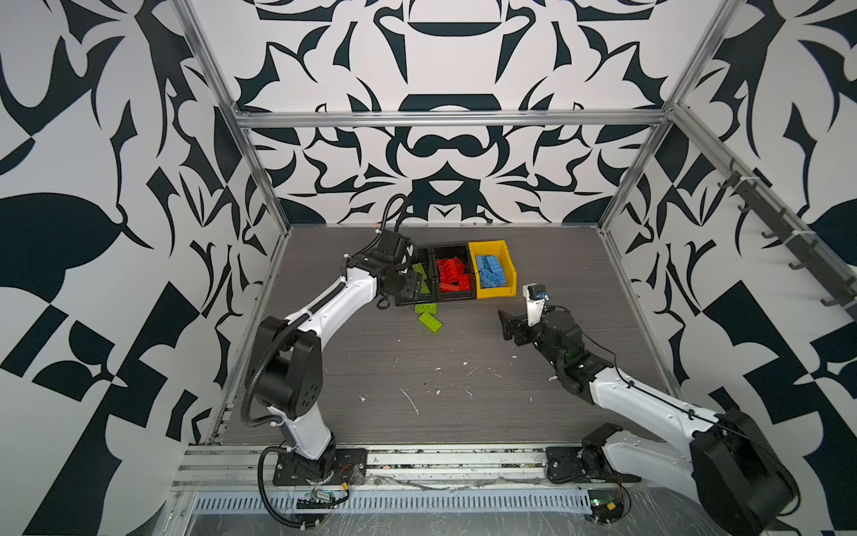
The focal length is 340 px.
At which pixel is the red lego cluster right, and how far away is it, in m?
(453, 277), 1.045 m
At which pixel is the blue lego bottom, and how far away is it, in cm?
(492, 274), 105.1 cm
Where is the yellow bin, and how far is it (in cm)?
(498, 249), 110.7 cm
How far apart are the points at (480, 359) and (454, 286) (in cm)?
23.6
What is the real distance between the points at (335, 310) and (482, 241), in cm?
64.1
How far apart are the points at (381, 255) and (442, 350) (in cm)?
37.0
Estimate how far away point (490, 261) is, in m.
1.083
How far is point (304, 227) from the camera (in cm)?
125.8
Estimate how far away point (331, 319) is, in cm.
52.6
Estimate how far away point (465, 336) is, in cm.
96.1
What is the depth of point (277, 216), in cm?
120.9
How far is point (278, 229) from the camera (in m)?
1.269
